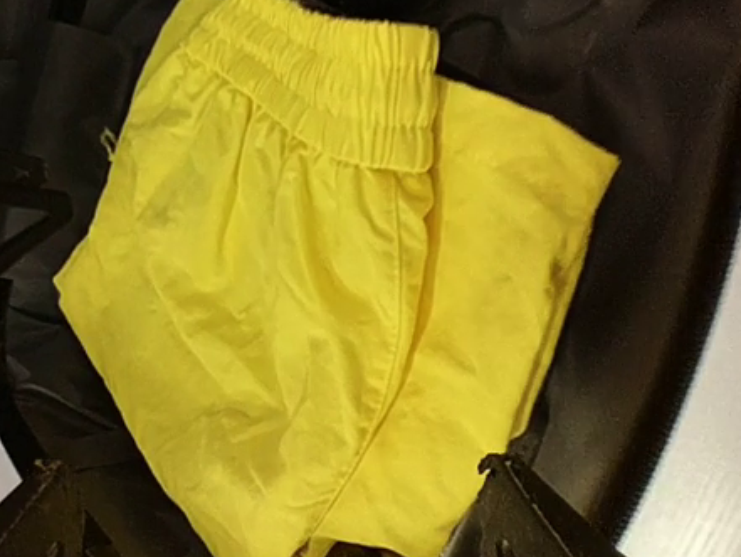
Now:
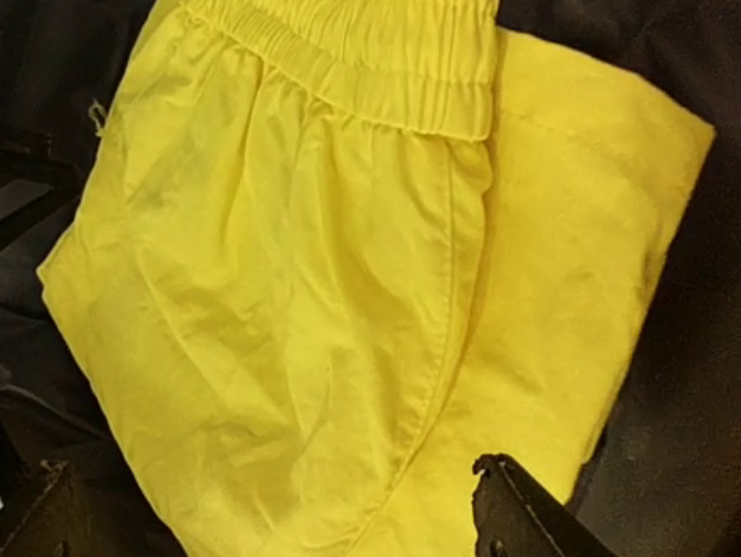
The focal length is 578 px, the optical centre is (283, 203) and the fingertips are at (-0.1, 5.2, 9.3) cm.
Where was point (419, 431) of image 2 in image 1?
[379, 406]
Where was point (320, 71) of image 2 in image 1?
[296, 113]
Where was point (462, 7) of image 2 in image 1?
[405, 67]
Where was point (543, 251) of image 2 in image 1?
[475, 259]
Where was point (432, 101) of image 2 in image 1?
[381, 143]
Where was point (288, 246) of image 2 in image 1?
[273, 257]
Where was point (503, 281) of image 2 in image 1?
[445, 284]
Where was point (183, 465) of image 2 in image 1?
[189, 446]
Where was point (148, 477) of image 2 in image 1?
[158, 459]
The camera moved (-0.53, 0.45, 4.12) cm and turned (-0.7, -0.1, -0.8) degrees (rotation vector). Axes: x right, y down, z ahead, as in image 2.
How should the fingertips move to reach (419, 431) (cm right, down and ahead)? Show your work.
Same point in image 1: (379, 406)
Lens distortion: too large to triangulate
Depth ≈ 15.8 cm
Right of the camera ≈ 4.0 cm
Down from the camera ≈ 6.7 cm
Offset = (right, down, depth) - fingertips = (4.0, 6.7, 15.8) - (-0.1, 5.2, 9.3) = (4.1, 1.5, 6.5) cm
Is that point where the fingertips would close? no
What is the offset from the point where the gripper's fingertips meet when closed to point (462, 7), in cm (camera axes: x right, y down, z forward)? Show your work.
Same point in image 1: (405, 67)
Lens distortion: too large to triangulate
Depth ≈ 13.6 cm
Right of the camera ≈ 4.5 cm
Down from the camera ≈ -4.9 cm
Offset = (right, down, depth) - fingertips = (4.5, -4.9, 13.6) - (-0.1, 5.2, 9.3) = (4.6, -10.1, 4.3) cm
Is that point where the fingertips would close? no
